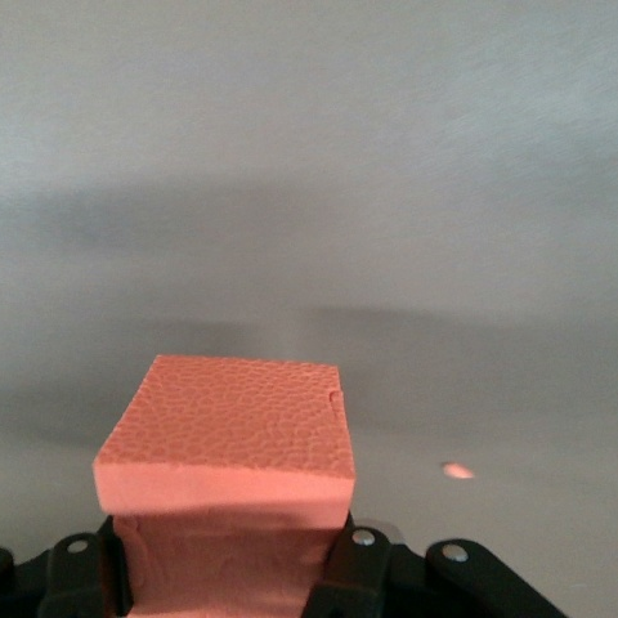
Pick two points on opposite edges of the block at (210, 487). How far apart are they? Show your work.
Real span ≈ 5.7 cm
Opposite edges: (96, 483), (352, 492)
Span in the image = √((352 − 96)² + (492 − 483)²) = 256 px
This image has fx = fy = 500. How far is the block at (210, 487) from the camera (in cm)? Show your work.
Distance = focal length × real span / span in the image = 500 × 5.7 / 256 = 11.1 cm
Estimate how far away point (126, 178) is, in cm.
22.9
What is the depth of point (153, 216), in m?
0.233
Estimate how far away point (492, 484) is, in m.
0.251
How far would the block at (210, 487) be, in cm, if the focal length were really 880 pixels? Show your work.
Distance = focal length × real span / span in the image = 880 × 5.7 / 256 = 19.6 cm
